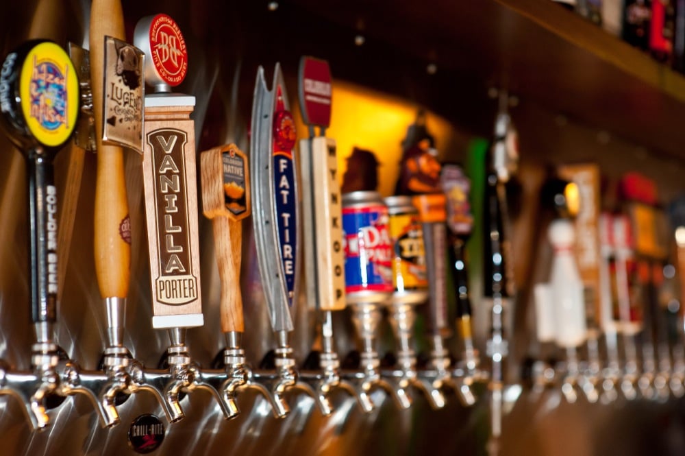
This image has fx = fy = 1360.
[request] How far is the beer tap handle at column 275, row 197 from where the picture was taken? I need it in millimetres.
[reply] ~1388 mm
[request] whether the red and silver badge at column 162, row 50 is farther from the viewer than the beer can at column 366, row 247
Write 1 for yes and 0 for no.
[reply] 0
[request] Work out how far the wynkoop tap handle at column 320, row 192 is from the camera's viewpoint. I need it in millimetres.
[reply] ~1452 mm
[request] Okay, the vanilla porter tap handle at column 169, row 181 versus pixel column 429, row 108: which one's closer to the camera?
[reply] the vanilla porter tap handle at column 169, row 181
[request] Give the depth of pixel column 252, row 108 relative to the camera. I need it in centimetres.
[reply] ~144.3 cm
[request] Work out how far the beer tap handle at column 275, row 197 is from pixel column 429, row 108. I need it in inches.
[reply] ~17.6 in
